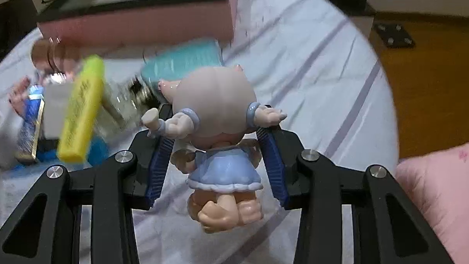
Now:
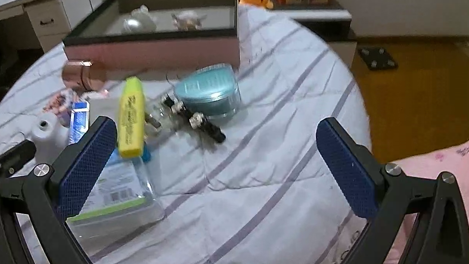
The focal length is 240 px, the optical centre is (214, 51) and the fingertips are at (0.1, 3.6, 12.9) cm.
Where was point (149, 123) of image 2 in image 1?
[110, 114]
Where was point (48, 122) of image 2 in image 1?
[0, 113]
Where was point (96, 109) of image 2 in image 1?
[50, 97]
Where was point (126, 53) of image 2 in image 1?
[101, 26]
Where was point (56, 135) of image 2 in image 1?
[8, 128]
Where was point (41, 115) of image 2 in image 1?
[0, 104]
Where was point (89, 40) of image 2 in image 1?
[61, 15]
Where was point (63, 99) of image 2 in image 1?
[28, 83]
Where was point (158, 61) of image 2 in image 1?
[136, 34]
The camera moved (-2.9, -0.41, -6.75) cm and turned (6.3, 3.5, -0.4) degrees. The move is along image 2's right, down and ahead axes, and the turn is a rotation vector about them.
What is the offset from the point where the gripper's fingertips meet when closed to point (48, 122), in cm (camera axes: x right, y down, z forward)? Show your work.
Same point in image 1: (0, 113)
Lens distortion: too large to triangulate
Estimated depth ≈ 18.8 cm
Right of the camera ≈ -16.5 cm
Down from the camera ≈ 7.0 cm
Offset = (right, down, depth) - fingertips = (-16.5, 7.0, 18.8) - (0.1, 3.6, 12.9) = (-16.6, 3.4, 5.9) cm
Between the fingers? no
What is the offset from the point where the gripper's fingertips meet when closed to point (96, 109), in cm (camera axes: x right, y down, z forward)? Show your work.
Same point in image 1: (50, 97)
Lens distortion: too large to triangulate
Estimated depth ≈ 22.1 cm
Right of the camera ≈ -12.3 cm
Down from the camera ≈ 6.0 cm
Offset = (right, down, depth) - fingertips = (-12.3, 6.0, 22.1) - (0.1, 3.6, 12.9) = (-12.4, 2.4, 9.2) cm
Between the fingers? no
